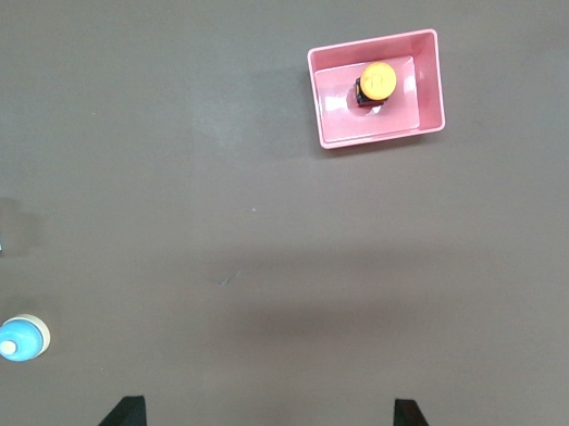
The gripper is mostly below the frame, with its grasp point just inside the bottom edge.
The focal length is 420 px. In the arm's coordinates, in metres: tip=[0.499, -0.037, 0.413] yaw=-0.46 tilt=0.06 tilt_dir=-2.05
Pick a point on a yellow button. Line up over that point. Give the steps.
Yellow button: pixel (375, 80)
Going straight down, the gripper lands at: (291, 246)
Offset right in the picture ≈ 0.096 m
Offset up in the picture ≈ 0.195 m
Picture right, in the arm's axes = (cos(yaw), sin(yaw)) = (cos(-0.46), sin(-0.46)) = (0.896, -0.444)
Picture up, in the arm's axes = (-sin(yaw), cos(yaw)) = (0.444, 0.896)
Move = offset right · picture right + offset up · picture up = 0.096 · (0.896, -0.444) + 0.195 · (0.444, 0.896) = (0.173, 0.132) m
New position = tip + move = (0.499, -0.037) + (0.173, 0.132) = (0.672, 0.095) m
Distance to move = √(0.173² + 0.132²) = 0.218 m
Lined up to begin with (within 0.02 m)? 0.218 ≥ 0.02, so no
